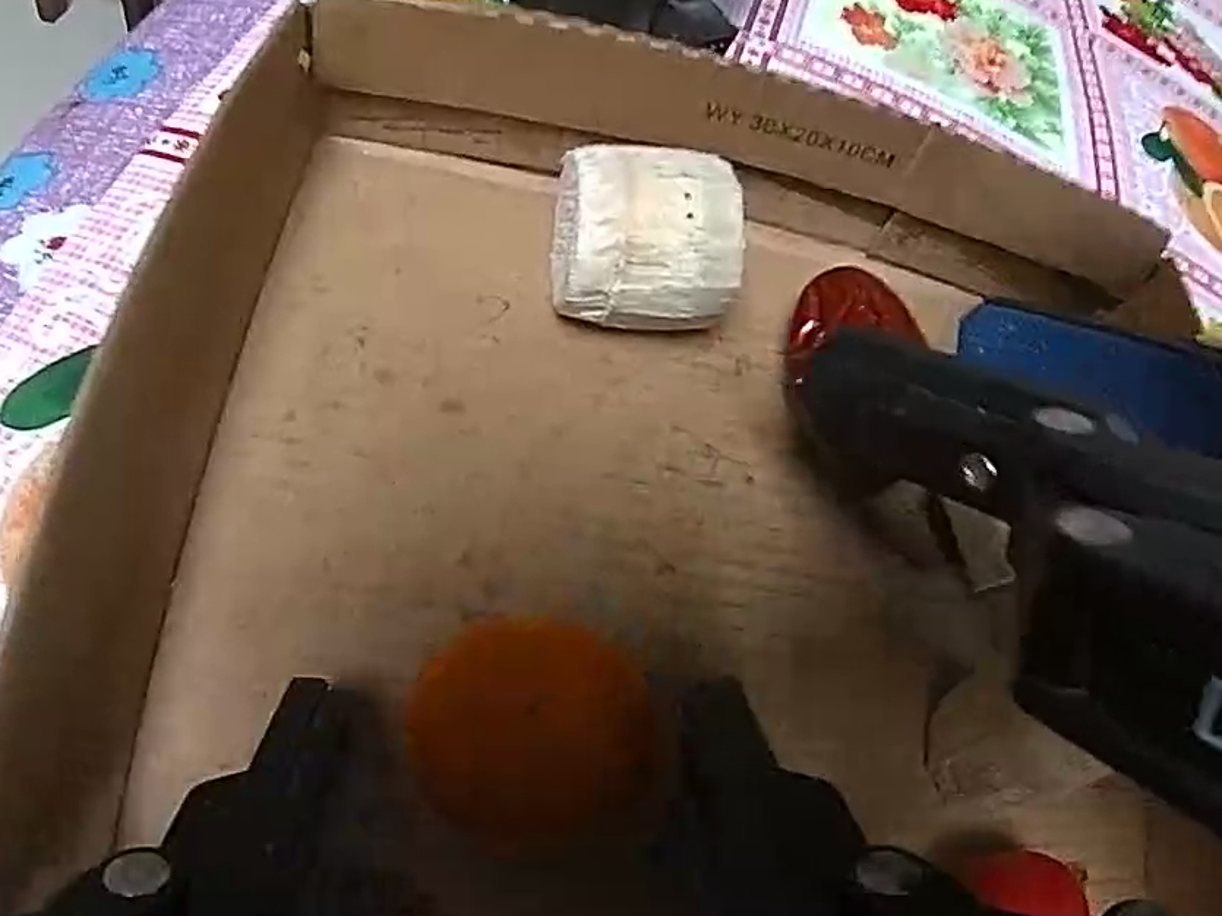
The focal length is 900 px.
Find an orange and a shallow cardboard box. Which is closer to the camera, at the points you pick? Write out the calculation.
Orange: pixel (531, 733), depth ≈ 10.9 cm
Shallow cardboard box: pixel (207, 331), depth ≈ 14.2 cm
Depths: 10.9 < 14.2
Closer to the camera: orange
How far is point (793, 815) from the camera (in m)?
0.09
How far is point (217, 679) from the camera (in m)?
0.13
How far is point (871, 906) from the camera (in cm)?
7.2
